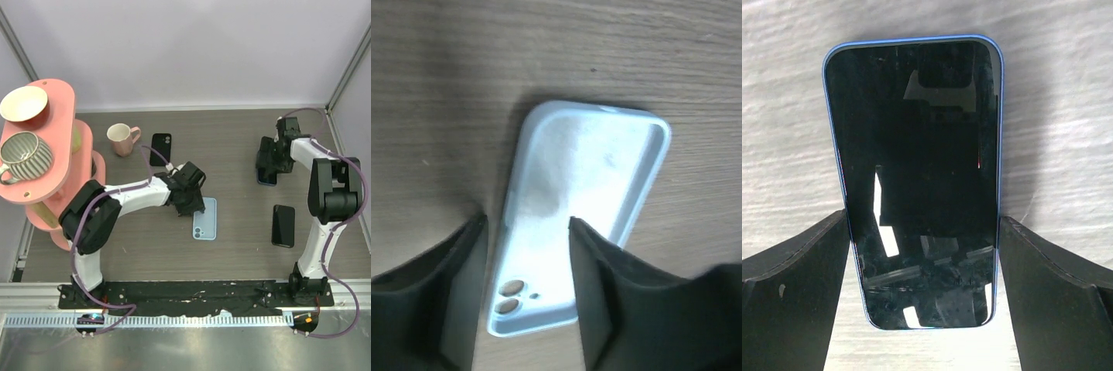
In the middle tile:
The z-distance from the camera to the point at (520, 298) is 0.190 m.
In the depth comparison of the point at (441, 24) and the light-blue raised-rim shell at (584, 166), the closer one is the point at (441, 24).
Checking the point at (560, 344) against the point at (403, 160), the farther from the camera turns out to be the point at (560, 344).
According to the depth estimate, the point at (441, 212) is 0.138 m from the camera.
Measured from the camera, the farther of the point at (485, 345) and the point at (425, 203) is the point at (485, 345).
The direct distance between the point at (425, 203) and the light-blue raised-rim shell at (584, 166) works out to 0.076 m.
